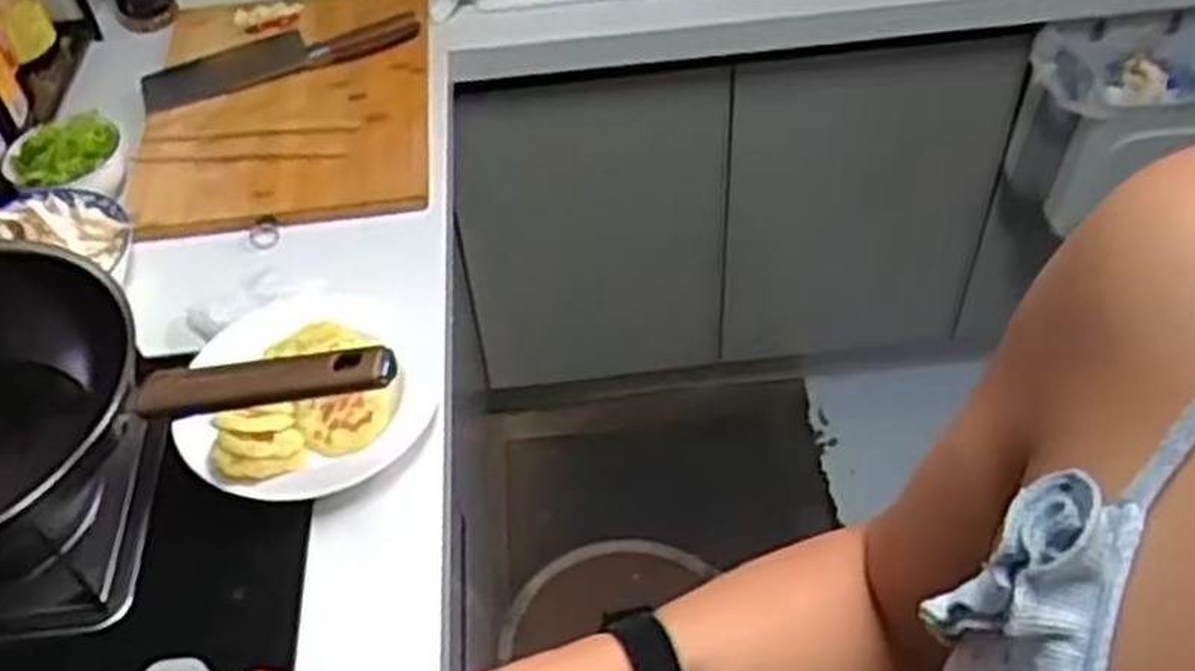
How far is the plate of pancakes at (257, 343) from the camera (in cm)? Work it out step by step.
Edges: (171, 425), (431, 423)
Physical span ≈ 21.1 cm
Apparent span = sqrt((431 - 171)^2 + (425 - 423)^2) = 260 px
Focal length ≈ 1070 px
Depth = focal length * physical span / apparent span = 1070 * 21.1 / 260 = 86.8 cm
